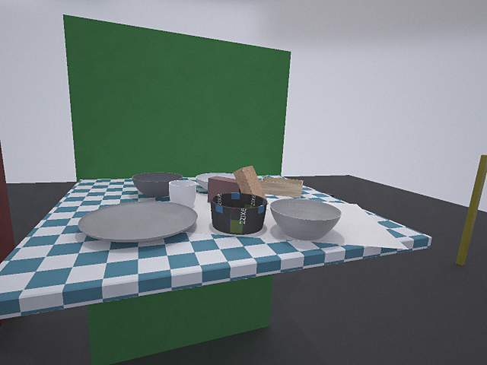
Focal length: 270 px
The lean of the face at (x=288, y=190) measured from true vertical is 0°.
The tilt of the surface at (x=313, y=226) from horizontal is 66°.
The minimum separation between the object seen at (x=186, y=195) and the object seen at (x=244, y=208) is 3.9 inches.
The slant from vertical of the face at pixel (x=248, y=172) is 29°.
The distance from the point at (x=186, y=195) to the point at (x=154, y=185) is 4.9 inches.
